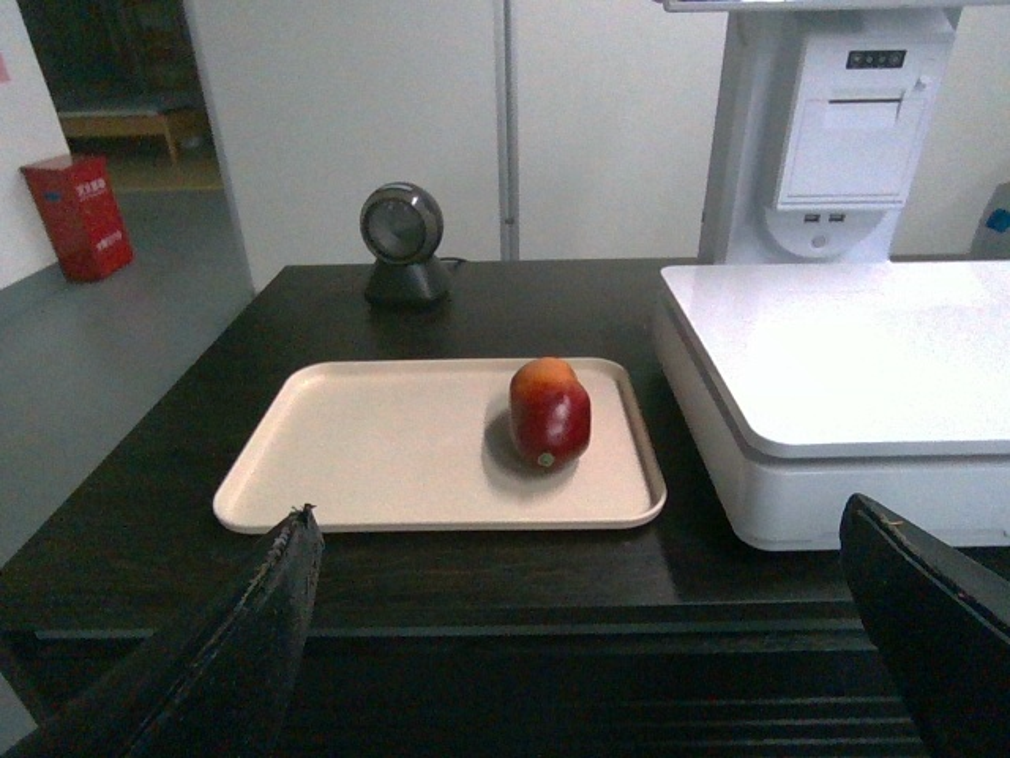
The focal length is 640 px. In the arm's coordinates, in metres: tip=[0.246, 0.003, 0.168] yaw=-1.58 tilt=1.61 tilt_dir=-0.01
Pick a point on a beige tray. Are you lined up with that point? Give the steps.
Beige tray: pixel (379, 460)
Where the gripper would land, going straight down: below the image
Offset right in the image ≈ -0.112 m
Offset up in the image ≈ 0.316 m
Image right, in the arm's axes = (cos(yaw), sin(yaw)) = (cos(-1.58), sin(-1.58)) = (-0.009, -1.000)
Image up, in the arm's axes = (-sin(yaw), cos(yaw)) = (1.000, -0.009)
Move = offset right * image right + offset up * image up = -0.112 * (-0.009, -1.000) + 0.316 * (1.000, -0.009) = (0.317, 0.109) m
Target = tip + move = (0.246, 0.003) + (0.317, 0.109) = (0.563, 0.112) m
Distance to move = sqrt(0.317^2 + 0.109^2) = 0.335 m
Lined up (within 0.02 m)? 0.335 >= 0.02, so no
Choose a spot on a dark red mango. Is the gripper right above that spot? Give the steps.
Dark red mango: pixel (549, 416)
Where the gripper would land, going straight down: below the image
Offset right in the image ≈ 0.013 m
Offset up in the image ≈ 0.297 m
Image right, in the arm's axes = (cos(yaw), sin(yaw)) = (cos(-1.58), sin(-1.58)) = (-0.009, -1.000)
Image up, in the arm's axes = (-sin(yaw), cos(yaw)) = (1.000, -0.009)
Move = offset right * image right + offset up * image up = 0.013 * (-0.009, -1.000) + 0.297 * (1.000, -0.009) = (0.297, -0.016) m
Target = tip + move = (0.246, 0.003) + (0.297, -0.016) = (0.543, -0.013) m
Distance to move = sqrt(0.297^2 + (-0.016)^2) = 0.297 m
Lined up (within 0.02 m)? 0.297 >= 0.02, so no
